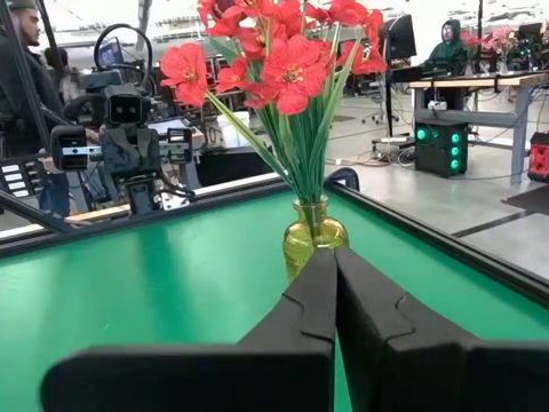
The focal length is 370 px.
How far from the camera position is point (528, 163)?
9.618 ft

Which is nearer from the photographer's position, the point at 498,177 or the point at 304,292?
the point at 304,292

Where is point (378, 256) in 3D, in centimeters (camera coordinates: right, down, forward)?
(13.6, 6.6, 48.0)

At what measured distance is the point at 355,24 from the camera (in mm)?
286

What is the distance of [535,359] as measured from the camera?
0.03 meters

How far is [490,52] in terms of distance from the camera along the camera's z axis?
304.8cm

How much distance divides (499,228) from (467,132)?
1229 mm

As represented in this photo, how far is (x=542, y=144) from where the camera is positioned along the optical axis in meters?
2.69

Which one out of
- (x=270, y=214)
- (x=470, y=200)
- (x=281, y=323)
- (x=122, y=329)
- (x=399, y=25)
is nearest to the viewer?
(x=281, y=323)

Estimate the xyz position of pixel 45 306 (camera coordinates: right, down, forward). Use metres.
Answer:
(-0.294, 0.129, 0.482)

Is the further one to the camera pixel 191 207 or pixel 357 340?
pixel 191 207

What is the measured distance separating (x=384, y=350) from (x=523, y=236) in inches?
96.61

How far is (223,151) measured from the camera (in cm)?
242.6

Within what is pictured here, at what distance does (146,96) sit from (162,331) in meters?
0.34

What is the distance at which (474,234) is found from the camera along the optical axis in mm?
2173

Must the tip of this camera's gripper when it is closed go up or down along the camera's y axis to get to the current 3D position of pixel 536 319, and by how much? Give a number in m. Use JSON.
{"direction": "down", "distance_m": 0.087}

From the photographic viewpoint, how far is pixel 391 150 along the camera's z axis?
3876mm

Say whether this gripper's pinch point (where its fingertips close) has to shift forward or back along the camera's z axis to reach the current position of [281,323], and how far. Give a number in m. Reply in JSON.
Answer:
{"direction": "back", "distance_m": 0.045}

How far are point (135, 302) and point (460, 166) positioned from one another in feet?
10.89

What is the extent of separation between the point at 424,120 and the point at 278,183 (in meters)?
2.94

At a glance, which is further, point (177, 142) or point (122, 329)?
point (177, 142)

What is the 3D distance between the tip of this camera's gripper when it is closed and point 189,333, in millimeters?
318

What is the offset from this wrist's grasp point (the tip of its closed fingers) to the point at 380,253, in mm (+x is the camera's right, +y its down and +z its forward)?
(127, 45, 380)

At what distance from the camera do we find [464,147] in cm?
315.1

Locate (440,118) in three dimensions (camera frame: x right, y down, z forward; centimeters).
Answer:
(150.9, -79.3, 328.5)

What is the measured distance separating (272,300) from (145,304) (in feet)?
0.51

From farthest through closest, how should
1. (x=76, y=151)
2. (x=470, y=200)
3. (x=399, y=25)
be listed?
(x=399, y=25)
(x=470, y=200)
(x=76, y=151)
